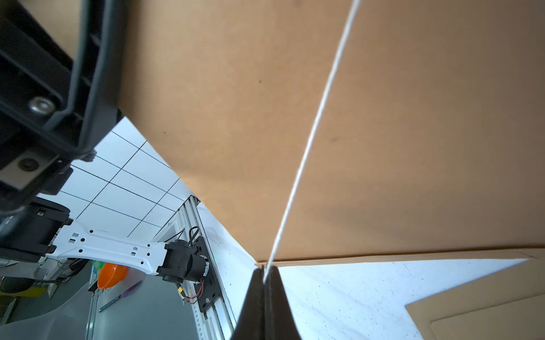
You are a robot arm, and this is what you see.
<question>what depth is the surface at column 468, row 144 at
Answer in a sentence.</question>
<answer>The camera sees the surface at column 468, row 144 at a depth of 0.08 m.</answer>
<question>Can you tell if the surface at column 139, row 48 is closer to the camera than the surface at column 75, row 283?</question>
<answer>yes</answer>
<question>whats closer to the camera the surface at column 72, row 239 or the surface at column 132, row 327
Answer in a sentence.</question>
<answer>In the comparison between the surface at column 72, row 239 and the surface at column 132, row 327, the closer to the camera is the surface at column 72, row 239.</answer>
